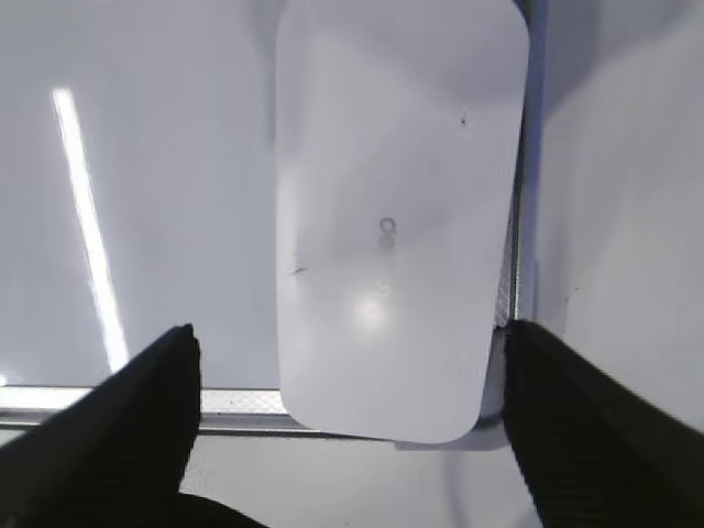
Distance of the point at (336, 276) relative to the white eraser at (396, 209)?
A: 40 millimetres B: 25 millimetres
B

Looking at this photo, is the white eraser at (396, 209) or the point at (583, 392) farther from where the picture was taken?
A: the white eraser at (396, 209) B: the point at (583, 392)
A

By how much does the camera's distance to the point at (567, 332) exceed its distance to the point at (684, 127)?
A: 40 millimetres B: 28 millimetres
B

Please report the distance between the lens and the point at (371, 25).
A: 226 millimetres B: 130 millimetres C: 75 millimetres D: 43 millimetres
B

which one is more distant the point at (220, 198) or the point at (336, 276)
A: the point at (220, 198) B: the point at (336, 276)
A

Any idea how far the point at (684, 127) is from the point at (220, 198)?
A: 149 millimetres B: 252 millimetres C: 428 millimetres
A

